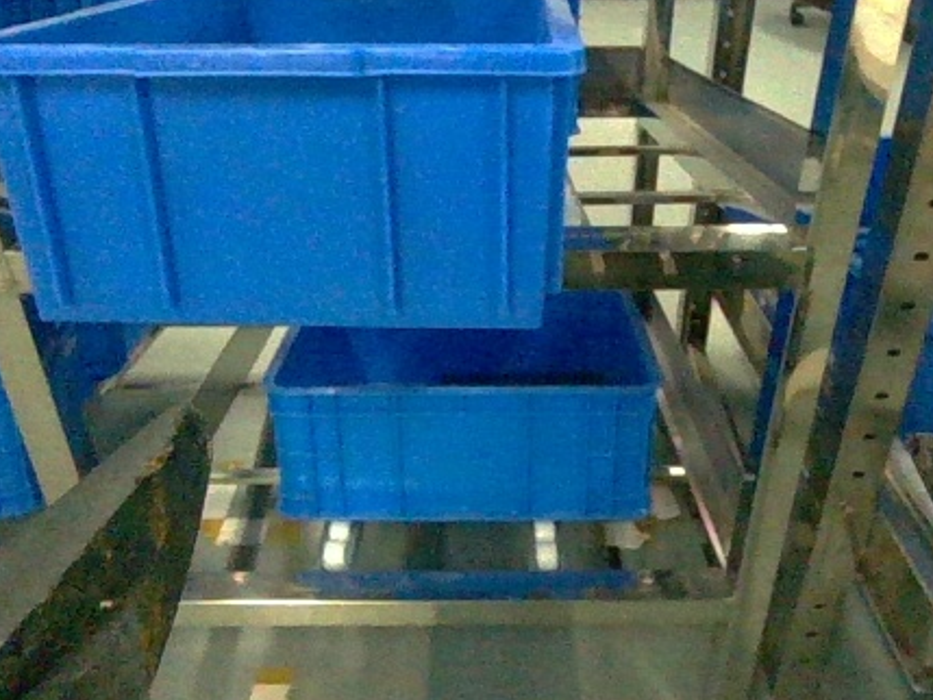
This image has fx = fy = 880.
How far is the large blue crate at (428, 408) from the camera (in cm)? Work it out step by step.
Real size ≈ 40.1 cm
Edge pixels: (273, 411), (653, 404)
Apparent size = √((653 − 273)² + (411 − 404)²) = 380 px
Depth = focal length × real size / apparent size = 880 × 40.1 / 380 = 92.9 cm
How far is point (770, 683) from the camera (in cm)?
103.9
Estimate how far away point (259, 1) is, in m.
0.91
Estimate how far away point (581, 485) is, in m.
0.96
